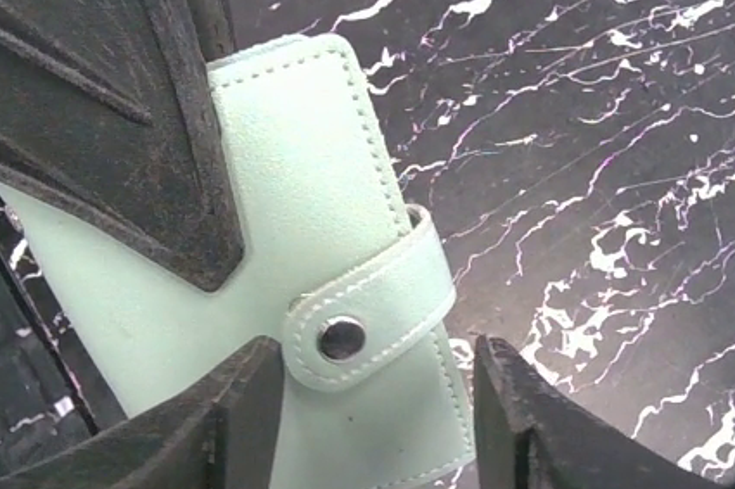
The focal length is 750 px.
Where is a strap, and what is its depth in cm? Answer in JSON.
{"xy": [353, 325], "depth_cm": 15.8}
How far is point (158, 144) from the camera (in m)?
0.137
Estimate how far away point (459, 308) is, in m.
0.465
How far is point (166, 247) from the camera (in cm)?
14.6
